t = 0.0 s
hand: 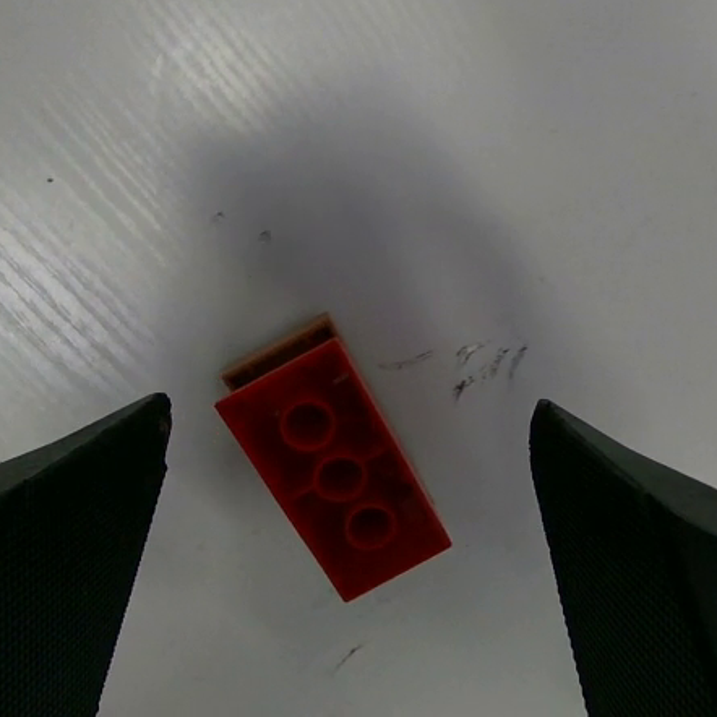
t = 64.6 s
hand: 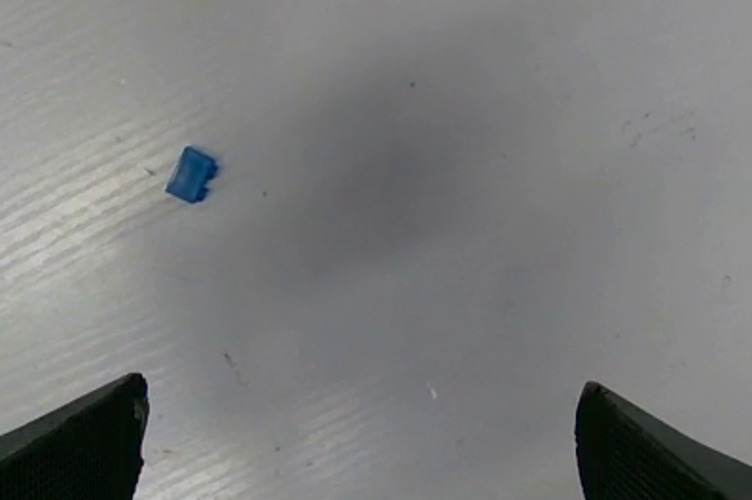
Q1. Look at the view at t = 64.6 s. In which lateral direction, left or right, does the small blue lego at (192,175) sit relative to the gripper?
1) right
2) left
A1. 2)

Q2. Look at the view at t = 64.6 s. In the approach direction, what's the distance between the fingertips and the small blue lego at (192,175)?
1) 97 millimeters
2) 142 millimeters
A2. 1)

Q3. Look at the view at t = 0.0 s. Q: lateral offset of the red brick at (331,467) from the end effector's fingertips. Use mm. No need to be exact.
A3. left: 4 millimeters

